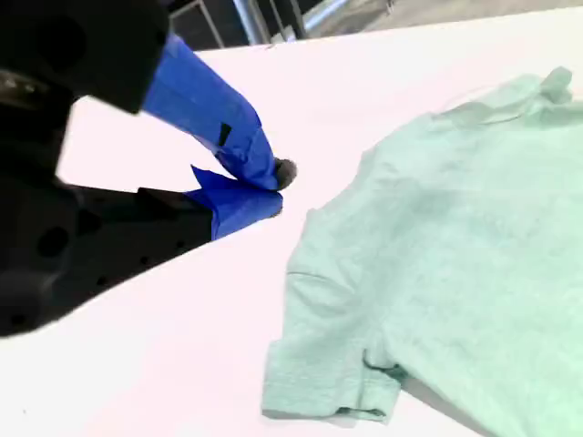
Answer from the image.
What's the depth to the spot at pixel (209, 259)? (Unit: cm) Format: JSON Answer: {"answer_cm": 26.6}
